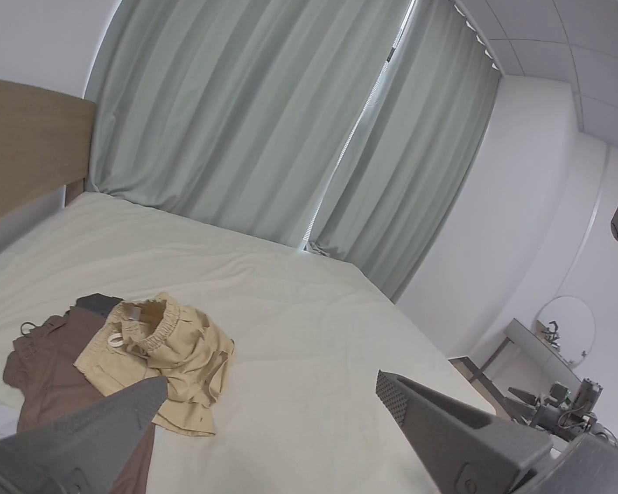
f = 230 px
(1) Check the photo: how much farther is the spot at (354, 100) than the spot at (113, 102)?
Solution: 0.57 m
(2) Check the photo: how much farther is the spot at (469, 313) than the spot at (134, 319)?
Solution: 1.44 m
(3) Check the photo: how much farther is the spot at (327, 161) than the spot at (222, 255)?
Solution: 0.47 m
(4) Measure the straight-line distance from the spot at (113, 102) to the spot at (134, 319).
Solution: 1.13 m
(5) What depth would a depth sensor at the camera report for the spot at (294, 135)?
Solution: 1.28 m
